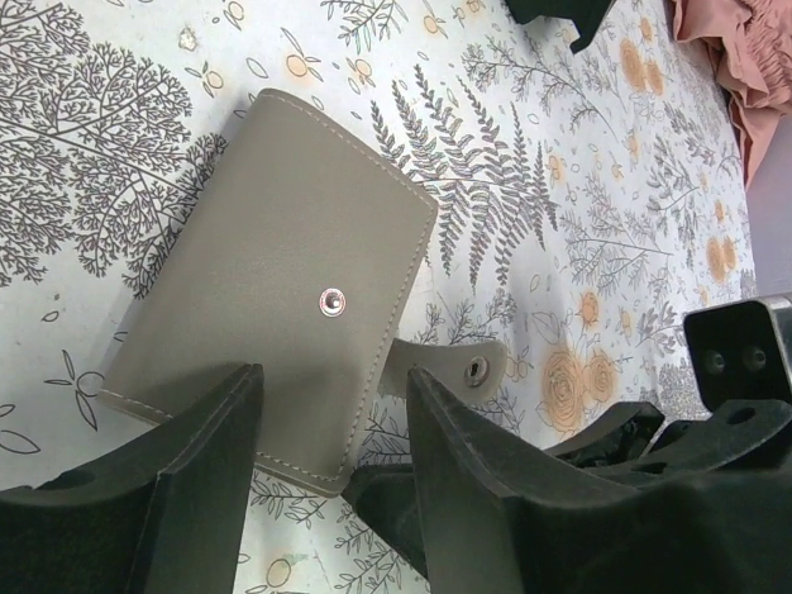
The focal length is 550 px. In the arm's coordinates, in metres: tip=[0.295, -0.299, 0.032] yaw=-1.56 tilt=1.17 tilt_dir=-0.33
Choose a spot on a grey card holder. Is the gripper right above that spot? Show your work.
Grey card holder: pixel (278, 294)
Spot straight below the gripper: (310, 379)
Gap right in the image ≈ -0.013 m
Gap up in the image ≈ 0.023 m
Image right, in the arm's axes = (cos(yaw), sin(yaw)) = (cos(-1.56), sin(-1.56)) = (0.011, -1.000)
Image up, in the arm's axes = (-sin(yaw), cos(yaw)) = (1.000, 0.011)
Move = gap right × image right + gap up × image up = -0.013 × (0.011, -1.000) + 0.023 × (1.000, 0.011) = (0.023, 0.013) m
New position = tip + move = (0.295, -0.299) + (0.023, 0.013) = (0.318, -0.286) m
Distance to move = √(0.023² + 0.013²) = 0.026 m
Lined up (within 0.02 m)? 0.026 ≥ 0.02, so no
